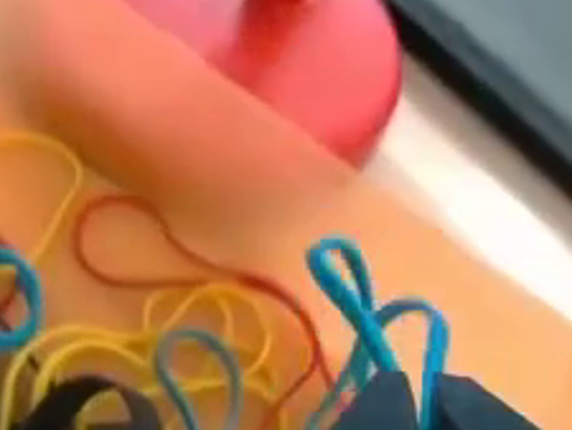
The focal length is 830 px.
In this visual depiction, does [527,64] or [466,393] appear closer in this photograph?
[466,393]

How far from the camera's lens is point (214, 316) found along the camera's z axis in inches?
10.67

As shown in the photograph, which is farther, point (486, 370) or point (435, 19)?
point (435, 19)

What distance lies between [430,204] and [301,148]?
0.068 metres

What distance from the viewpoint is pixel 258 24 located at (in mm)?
320

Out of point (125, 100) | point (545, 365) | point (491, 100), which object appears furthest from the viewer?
point (491, 100)

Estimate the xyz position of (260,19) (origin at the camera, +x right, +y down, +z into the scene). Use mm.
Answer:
(-9, -73, 321)

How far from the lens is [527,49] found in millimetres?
1970

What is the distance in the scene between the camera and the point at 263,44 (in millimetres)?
315

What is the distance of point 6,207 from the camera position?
0.904ft

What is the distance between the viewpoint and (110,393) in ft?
0.739

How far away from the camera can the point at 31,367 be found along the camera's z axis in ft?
0.738

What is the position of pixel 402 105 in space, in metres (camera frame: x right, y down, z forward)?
(0.051, -0.046, 0.357)

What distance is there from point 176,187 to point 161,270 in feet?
0.098

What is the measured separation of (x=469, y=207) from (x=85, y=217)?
150 millimetres

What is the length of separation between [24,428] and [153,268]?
0.079 metres

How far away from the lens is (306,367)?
0.267 m
